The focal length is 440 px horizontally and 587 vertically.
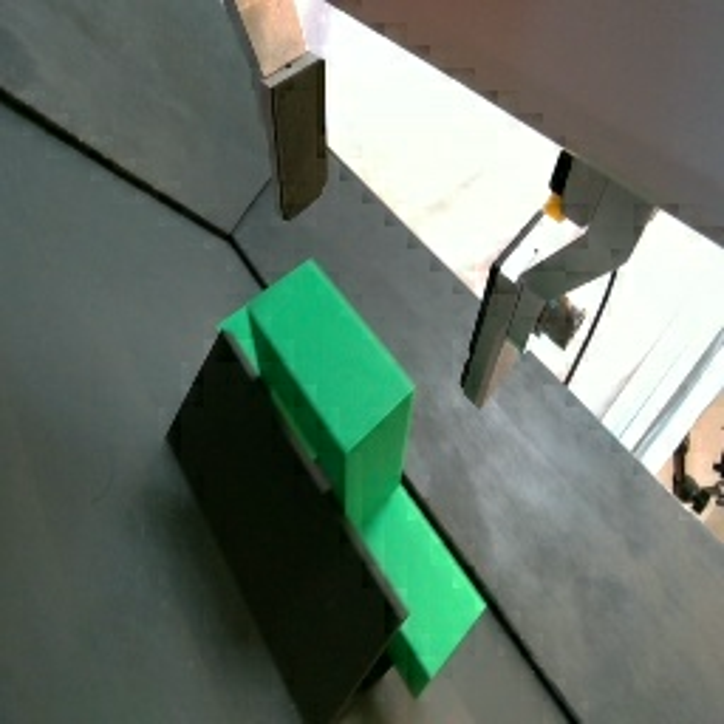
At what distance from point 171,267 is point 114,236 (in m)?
0.05

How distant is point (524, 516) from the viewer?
15.12 inches

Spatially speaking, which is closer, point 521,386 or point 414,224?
point 521,386

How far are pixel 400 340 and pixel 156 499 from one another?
0.33 m

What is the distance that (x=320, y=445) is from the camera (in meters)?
0.16

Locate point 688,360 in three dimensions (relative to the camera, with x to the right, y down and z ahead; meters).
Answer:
(0.375, -0.004, 0.491)

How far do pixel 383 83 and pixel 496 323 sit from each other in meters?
0.66

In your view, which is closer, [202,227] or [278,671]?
[278,671]

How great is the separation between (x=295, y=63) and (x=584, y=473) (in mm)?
387

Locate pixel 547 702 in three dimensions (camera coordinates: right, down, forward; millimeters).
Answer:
(137, 179, 310)

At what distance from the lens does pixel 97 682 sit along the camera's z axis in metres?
0.12

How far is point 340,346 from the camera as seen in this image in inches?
6.17

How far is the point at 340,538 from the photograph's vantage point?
0.517ft

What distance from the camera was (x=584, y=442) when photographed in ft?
1.41

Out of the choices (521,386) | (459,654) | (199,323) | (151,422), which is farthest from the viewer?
(521,386)

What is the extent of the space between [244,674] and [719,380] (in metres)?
0.57

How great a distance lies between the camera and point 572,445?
42.5 centimetres

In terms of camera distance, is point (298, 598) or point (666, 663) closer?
point (298, 598)

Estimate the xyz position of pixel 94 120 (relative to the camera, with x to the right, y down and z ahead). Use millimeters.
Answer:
(-225, -160, 382)

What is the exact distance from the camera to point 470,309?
50.3 cm

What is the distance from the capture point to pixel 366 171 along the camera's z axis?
0.69 m

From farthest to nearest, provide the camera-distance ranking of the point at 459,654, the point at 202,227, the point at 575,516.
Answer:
the point at 202,227
the point at 575,516
the point at 459,654

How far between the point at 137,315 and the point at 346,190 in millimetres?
379
